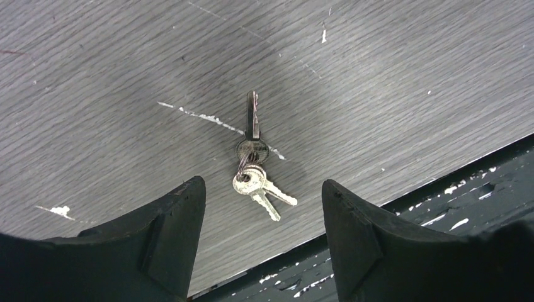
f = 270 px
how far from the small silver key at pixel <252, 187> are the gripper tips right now Roughly 2.1 cm
